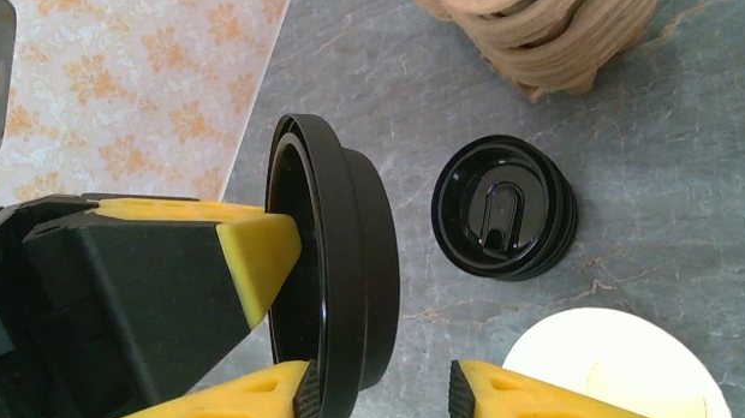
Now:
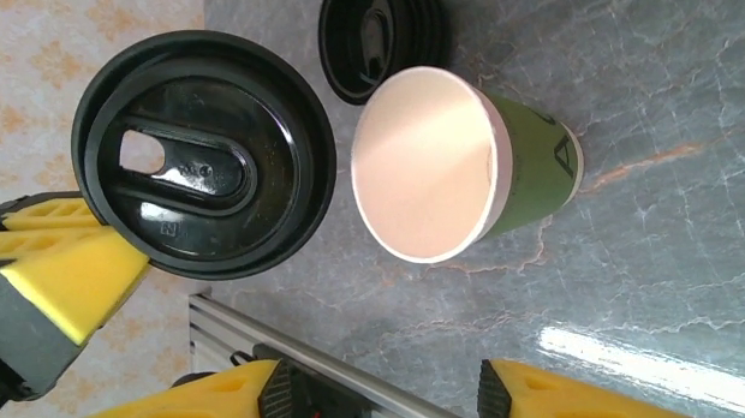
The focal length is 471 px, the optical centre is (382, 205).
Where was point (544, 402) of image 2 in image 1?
on the gripper
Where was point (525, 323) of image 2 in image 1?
out of view
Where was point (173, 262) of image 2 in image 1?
moved
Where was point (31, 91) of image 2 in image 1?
[54, 99]
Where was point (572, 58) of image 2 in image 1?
[712, 308]
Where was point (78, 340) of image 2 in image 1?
moved
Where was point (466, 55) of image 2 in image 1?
[584, 255]
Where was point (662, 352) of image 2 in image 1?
out of view
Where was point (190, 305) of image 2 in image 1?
hidden
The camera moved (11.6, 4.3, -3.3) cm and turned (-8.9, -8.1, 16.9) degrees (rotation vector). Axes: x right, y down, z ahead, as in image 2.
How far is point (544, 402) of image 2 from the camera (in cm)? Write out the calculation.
In image 1: it moves with the camera, so can't triangulate
Depth by eye ≈ 7.0 cm
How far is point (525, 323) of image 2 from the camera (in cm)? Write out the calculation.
In image 1: out of view, so can't triangulate
Depth by eye ≈ 30.0 cm
